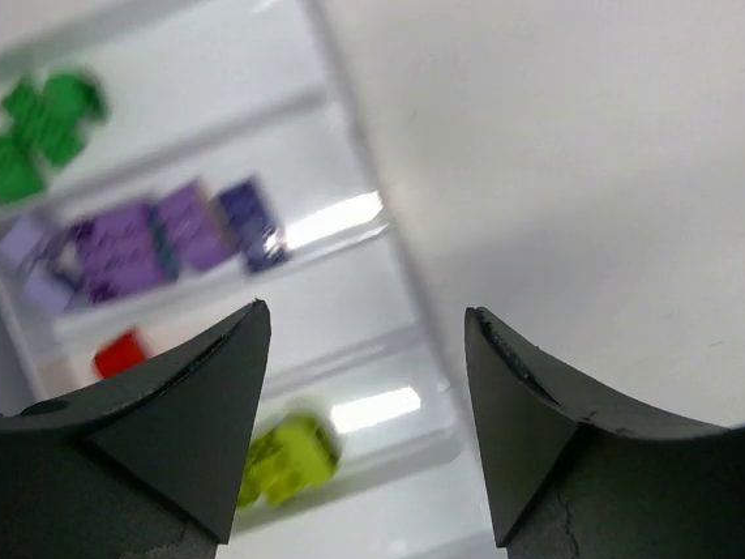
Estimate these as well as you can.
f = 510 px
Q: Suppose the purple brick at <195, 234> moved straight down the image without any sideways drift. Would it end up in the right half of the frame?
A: no
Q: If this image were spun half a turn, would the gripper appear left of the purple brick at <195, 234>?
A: yes
